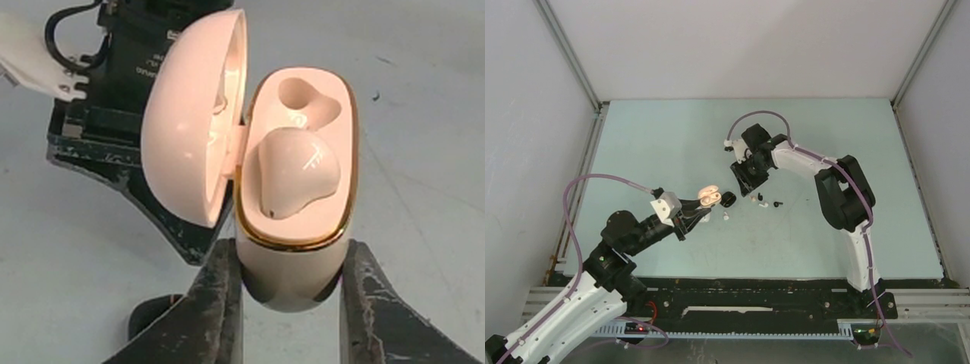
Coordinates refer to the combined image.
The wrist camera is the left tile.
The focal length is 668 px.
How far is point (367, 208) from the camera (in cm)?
46.5
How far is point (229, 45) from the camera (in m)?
0.12
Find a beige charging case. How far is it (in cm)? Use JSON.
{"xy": [290, 272], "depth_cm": 11.9}
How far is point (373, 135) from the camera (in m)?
0.51
